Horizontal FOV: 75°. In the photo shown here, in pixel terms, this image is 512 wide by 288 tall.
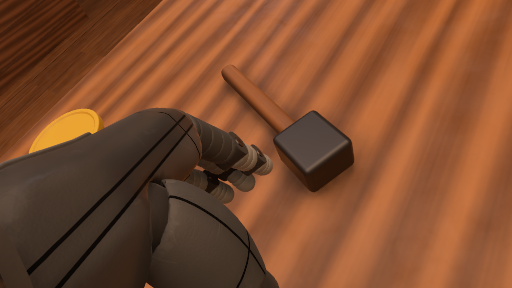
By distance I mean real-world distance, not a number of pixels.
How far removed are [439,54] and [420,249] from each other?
0.757 ft

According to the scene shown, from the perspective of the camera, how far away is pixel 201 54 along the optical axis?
1.715 ft

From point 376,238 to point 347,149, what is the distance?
0.261 ft

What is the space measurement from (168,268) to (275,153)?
0.30m

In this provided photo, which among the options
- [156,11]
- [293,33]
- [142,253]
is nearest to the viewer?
[142,253]

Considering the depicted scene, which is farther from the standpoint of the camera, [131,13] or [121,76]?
[131,13]

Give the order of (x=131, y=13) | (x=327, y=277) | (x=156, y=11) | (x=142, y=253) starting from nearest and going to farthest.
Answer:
(x=142, y=253) → (x=327, y=277) → (x=156, y=11) → (x=131, y=13)

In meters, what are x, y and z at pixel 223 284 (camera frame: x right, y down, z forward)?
(-0.008, 0.033, 0.079)

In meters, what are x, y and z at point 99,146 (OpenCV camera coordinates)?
(-0.035, 0.001, 0.076)

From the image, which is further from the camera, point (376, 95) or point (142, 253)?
point (376, 95)

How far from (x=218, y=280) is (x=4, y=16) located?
9.526ft

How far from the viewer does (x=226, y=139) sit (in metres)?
0.14

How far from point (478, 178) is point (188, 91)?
0.36 m

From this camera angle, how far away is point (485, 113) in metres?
0.32

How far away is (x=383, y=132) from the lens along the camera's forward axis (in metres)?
0.34

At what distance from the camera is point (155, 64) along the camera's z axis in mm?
545

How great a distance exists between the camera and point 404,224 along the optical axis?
0.28 m

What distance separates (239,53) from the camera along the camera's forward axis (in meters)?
0.49

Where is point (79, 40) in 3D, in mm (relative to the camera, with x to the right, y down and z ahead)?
(-1331, -780, 2524)

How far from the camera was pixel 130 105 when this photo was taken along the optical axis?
0.50 metres

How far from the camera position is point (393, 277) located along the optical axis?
10.28 inches

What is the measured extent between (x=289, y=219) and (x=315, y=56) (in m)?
0.23
